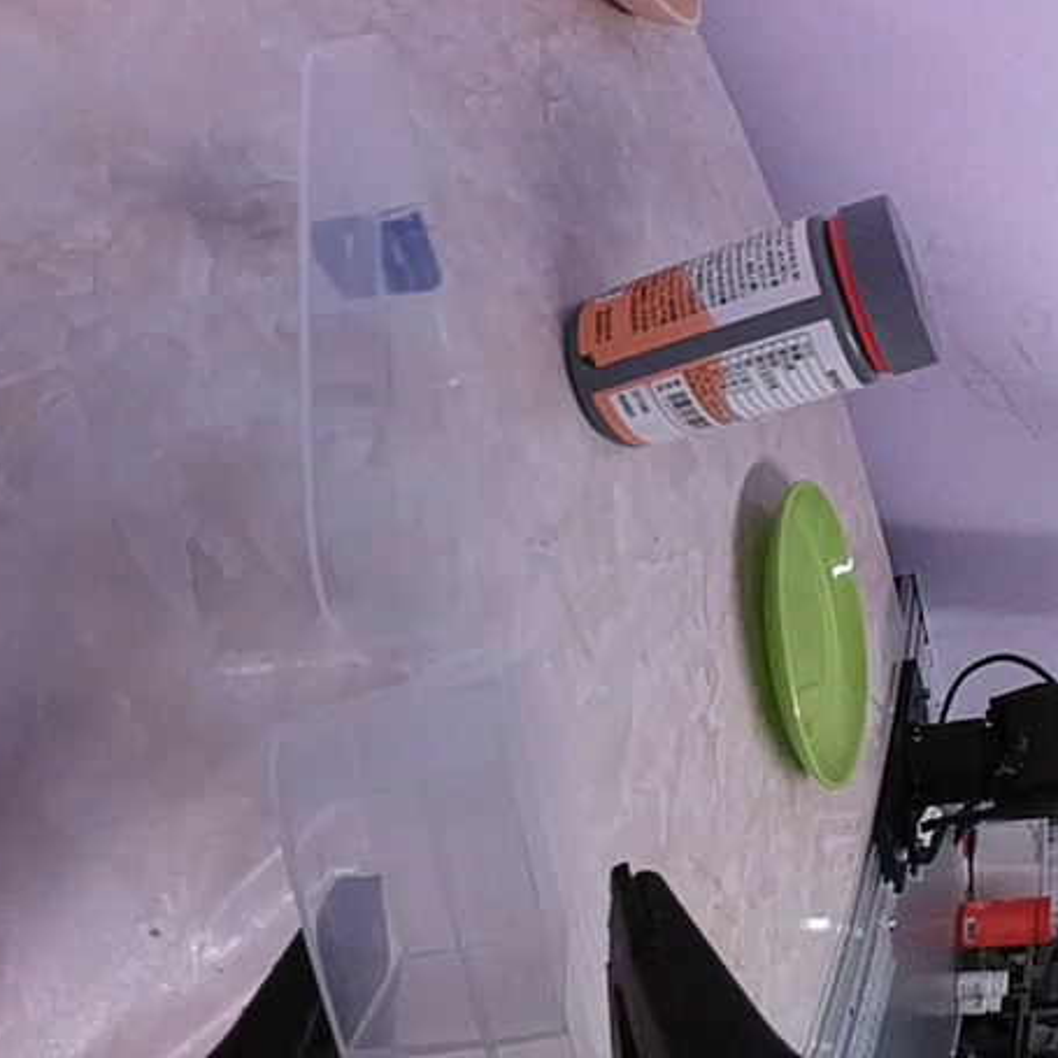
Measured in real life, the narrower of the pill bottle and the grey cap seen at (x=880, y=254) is the grey cap.
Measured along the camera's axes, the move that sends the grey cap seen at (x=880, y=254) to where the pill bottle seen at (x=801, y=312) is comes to 1.8 centimeters left, 1.4 centimeters down and 1.4 centimeters forward.
